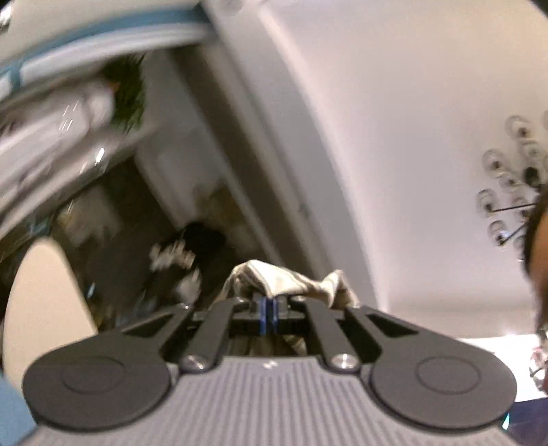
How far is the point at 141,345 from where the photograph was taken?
0.065 m

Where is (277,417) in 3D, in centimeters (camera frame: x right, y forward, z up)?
(0.1, 4.4, -3.8)

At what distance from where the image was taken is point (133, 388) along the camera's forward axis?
0.047m

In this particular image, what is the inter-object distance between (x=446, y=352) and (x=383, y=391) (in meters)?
0.026

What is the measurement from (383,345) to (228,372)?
0.147 feet

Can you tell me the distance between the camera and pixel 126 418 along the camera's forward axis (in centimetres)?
3.7

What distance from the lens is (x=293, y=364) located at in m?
0.062

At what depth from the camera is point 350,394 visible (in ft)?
0.164

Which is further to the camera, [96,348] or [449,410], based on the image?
[96,348]

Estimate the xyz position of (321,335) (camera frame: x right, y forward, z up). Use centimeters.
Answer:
(1.5, 7.6, -3.1)

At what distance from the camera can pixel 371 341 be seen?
0.072 m

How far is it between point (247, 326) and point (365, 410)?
6.6cm

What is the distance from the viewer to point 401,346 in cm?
6.4

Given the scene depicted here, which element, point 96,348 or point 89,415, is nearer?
point 89,415

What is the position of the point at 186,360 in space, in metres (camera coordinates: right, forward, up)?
(-0.024, 0.062, -0.034)

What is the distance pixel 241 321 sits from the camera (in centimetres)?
10.1

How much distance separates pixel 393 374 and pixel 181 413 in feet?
0.168

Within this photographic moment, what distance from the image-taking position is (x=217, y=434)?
0.038m

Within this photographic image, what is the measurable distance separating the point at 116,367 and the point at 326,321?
0.070 meters
